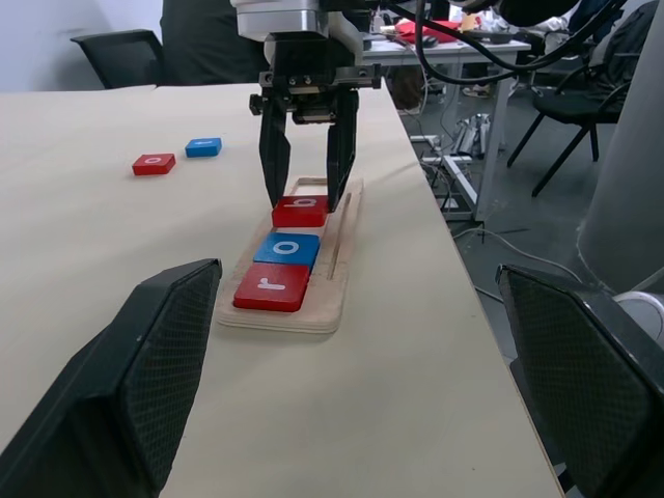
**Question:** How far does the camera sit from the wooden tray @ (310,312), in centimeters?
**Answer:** around 20.8 cm

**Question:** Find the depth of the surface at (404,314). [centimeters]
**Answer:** around 22.1 cm

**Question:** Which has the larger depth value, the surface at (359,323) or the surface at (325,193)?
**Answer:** the surface at (325,193)

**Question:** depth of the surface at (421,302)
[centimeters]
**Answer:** around 22.9 cm

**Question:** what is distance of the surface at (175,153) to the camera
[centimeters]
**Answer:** around 45.2 cm

